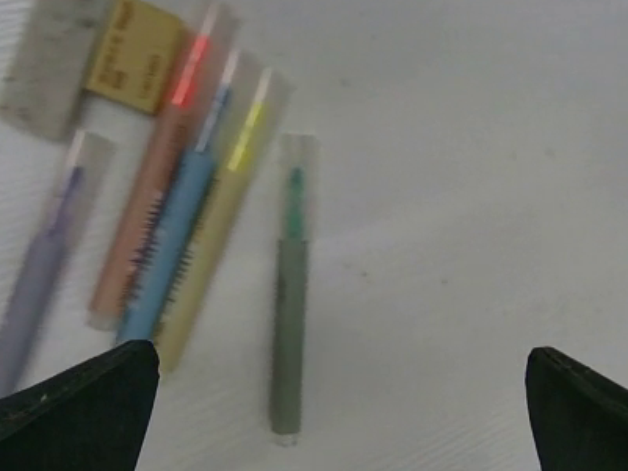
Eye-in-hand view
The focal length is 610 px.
Input: From this vantage point, how far off is the yellow marker at x=223, y=222?
a) 0.219 m b) 0.690 m c) 0.471 m d) 0.321 m
Output: a)
Input: Is the purple marker at x=39, y=279 less than 0.08 m out from the lens?
a) No b) Yes
Output: a)
Input: Range to pixel x=179, y=291?
a) 0.219 m b) 0.122 m
Output: a)
Input: From where this photo was taken, how far away is the blue marker at x=180, y=237?
a) 0.408 m b) 0.216 m
Output: b)
Input: Q: distance between the pink marker at x=151, y=201 and the blue marker at x=180, y=237?
a) 0.029 m b) 0.016 m
Output: b)
Input: What is the depth value of the pink marker at x=151, y=201?
a) 0.047 m b) 0.211 m c) 0.100 m d) 0.022 m
Output: b)
